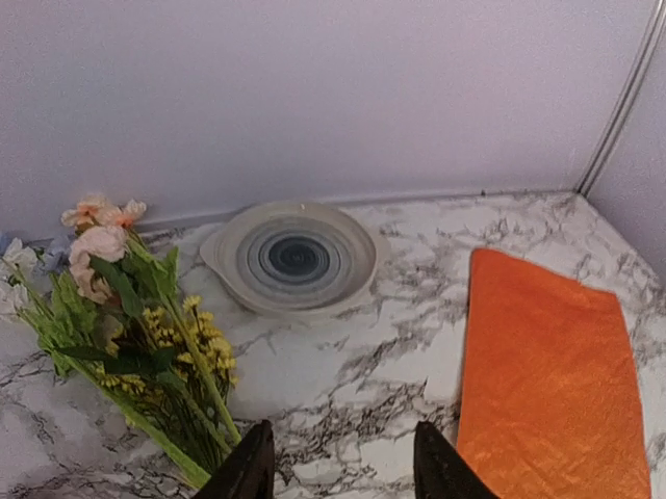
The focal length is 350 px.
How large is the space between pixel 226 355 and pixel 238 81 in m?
0.305

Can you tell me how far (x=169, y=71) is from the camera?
1.079 feet

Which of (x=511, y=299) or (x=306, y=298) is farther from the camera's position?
(x=511, y=299)

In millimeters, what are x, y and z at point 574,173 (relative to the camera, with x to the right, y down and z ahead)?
(555, -197, 686)

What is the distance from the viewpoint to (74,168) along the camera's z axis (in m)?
0.361

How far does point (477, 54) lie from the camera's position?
426 millimetres

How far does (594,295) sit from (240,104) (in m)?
0.537

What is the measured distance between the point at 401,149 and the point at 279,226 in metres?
0.235

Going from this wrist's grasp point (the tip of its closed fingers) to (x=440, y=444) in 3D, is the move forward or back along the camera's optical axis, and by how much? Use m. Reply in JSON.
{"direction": "back", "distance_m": 0.017}

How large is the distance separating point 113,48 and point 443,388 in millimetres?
492

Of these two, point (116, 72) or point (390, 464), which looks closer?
point (390, 464)

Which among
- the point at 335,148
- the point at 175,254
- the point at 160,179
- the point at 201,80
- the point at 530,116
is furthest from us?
the point at 530,116

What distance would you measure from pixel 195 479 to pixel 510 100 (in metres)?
0.649

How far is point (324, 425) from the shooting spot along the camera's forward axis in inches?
10.56

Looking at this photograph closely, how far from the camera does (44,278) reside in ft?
1.045

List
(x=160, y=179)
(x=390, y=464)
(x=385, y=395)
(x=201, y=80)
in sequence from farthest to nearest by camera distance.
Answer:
(x=160, y=179)
(x=201, y=80)
(x=385, y=395)
(x=390, y=464)

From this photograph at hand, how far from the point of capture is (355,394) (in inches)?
11.44

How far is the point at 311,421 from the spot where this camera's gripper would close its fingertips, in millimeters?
197

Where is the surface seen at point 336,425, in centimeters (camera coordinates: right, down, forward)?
(-0.2, 14.1, 26.9)

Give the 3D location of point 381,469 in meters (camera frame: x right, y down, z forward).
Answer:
(0.034, 0.172, 0.247)

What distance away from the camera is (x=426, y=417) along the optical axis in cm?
28.0

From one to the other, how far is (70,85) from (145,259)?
0.243 meters

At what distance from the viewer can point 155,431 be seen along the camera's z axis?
8.41 inches

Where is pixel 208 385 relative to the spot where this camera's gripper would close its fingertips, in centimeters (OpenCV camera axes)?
(-10.2, 4.6, 15.3)

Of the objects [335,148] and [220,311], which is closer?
[220,311]

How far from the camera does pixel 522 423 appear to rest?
277 mm

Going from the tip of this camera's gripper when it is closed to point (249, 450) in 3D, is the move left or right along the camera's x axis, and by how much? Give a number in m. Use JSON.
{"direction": "left", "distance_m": 0.023}
